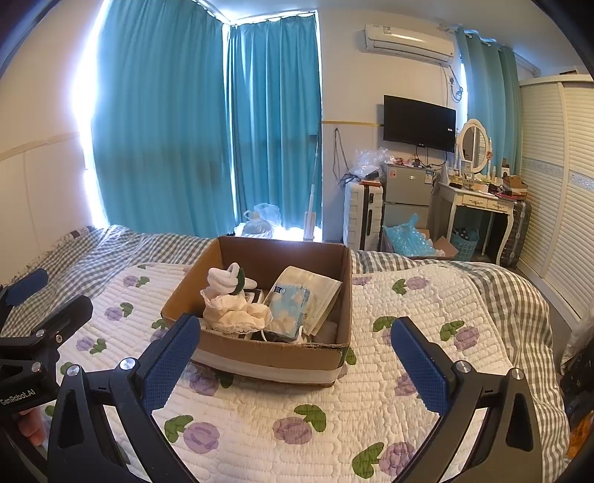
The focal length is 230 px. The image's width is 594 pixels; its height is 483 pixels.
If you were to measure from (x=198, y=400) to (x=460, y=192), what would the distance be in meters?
2.012

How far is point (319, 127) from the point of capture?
1.962m

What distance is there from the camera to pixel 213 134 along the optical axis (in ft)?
5.871

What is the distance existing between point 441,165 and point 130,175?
2473 mm

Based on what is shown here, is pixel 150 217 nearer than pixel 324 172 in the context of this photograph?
Yes

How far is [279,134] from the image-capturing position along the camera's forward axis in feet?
6.630

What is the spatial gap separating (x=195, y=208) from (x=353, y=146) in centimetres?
148.0

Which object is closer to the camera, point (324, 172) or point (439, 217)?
point (439, 217)

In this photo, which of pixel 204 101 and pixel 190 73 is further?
pixel 204 101

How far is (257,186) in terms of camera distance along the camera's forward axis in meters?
2.262

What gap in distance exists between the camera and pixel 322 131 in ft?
6.270

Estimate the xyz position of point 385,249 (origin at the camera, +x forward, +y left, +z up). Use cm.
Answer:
(166.9, -68.2, 0.7)

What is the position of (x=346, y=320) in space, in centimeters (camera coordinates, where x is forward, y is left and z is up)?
(25.1, -5.8, -8.1)

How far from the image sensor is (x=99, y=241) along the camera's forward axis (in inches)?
25.95

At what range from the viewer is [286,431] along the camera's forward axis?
0.209 metres

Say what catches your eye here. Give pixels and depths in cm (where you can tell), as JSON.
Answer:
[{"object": "open cardboard box", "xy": [267, 359], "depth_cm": 22.4}, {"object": "blue tissue pack", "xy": [288, 307], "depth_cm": 30.5}, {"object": "dressing table", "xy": [479, 201], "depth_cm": 142.9}, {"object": "white flowered quilt", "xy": [334, 420], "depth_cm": 22.2}, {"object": "cream lace cloth", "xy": [238, 316]}, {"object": "suitcase", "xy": [362, 216], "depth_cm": 173.9}]

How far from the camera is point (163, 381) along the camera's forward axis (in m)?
0.065

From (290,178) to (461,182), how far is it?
64.43 inches
